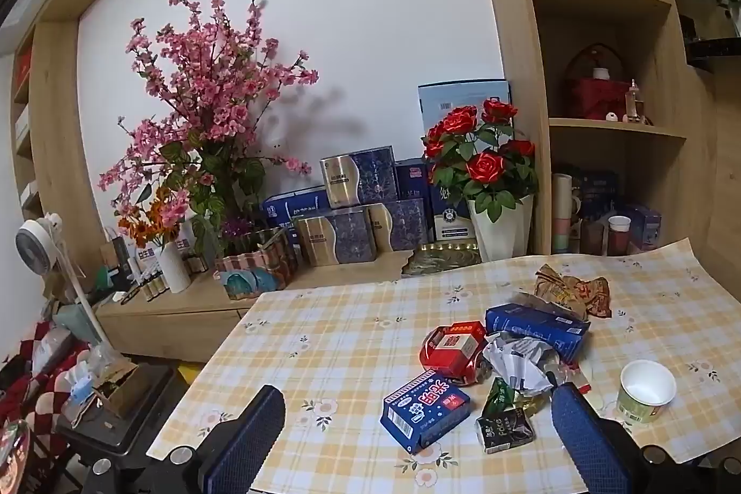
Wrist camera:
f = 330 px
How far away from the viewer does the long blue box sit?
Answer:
~43.8 cm
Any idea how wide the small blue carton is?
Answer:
~10.9 cm
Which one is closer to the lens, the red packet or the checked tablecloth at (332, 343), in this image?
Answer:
the red packet
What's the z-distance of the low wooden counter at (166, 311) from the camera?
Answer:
~96.7 cm
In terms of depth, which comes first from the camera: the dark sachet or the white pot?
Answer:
the dark sachet
